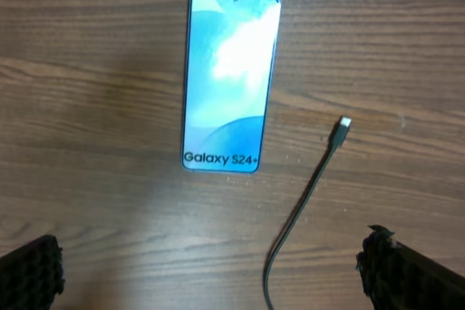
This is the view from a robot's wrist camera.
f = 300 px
Move the end effector until it points at the phone at (233,18) — how far in each direction, sideways and vertical? (in centimeters) Answer in a sentence.
Before approaching the phone at (233,18), the arm must first move 3cm to the right and 6cm up.
Tell me the distance from the viewpoint to the phone at (233,18). (in centimeters) Answer in a sentence.
Along the camera's viewing axis, the phone at (233,18) is 25cm out.
